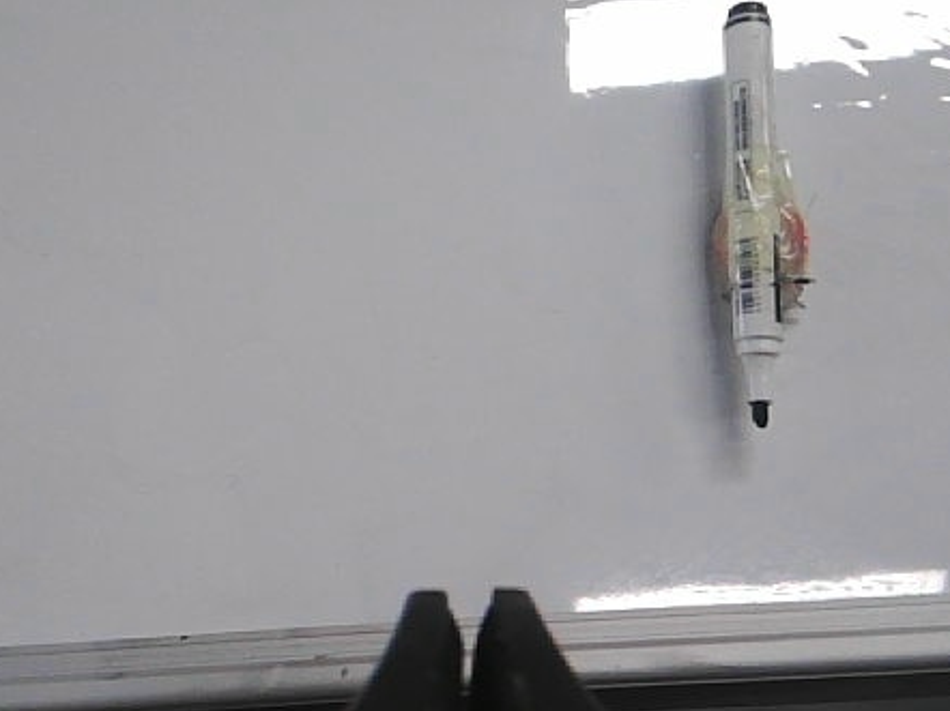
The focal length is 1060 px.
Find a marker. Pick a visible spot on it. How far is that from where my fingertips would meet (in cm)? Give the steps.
Where the fingertips would meet: pixel (464, 666), depth: about 11.6 cm
Marker: pixel (751, 140), depth: about 32.9 cm
Ahead = object depth - fingertip depth = 32.9 - 11.6 = 21.3 cm
Right of the fingertips: about 8.8 cm
Down from the fingertips: about -10.3 cm
Distance = sqrt(ahead^2 + right^2 + down^2) = sqrt(21.3^2 + 8.8^2 + (-10.3)^2) = 25.2 cm
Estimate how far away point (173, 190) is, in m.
0.354
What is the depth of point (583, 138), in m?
0.357
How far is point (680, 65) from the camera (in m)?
0.363
